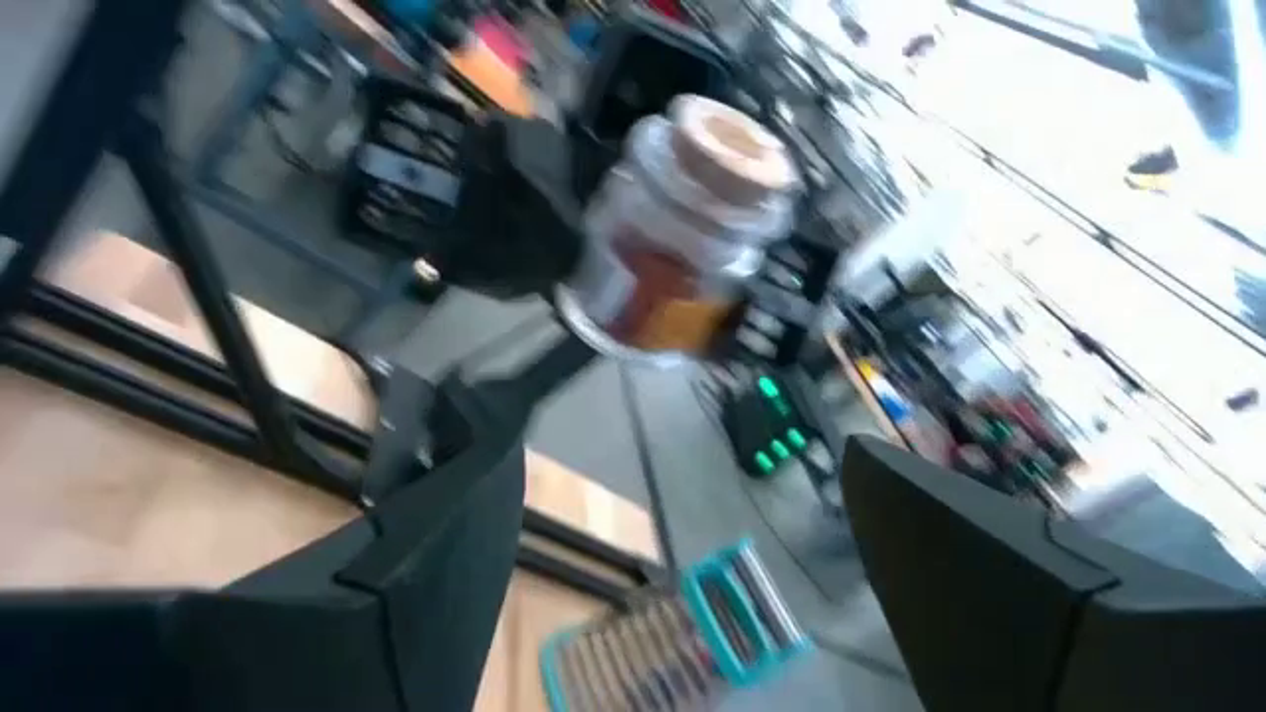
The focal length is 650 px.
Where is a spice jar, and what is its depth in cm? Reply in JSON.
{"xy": [687, 210], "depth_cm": 13.6}
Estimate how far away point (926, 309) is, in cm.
441.2
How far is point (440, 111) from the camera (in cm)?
21.9
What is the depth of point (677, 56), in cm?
23.3
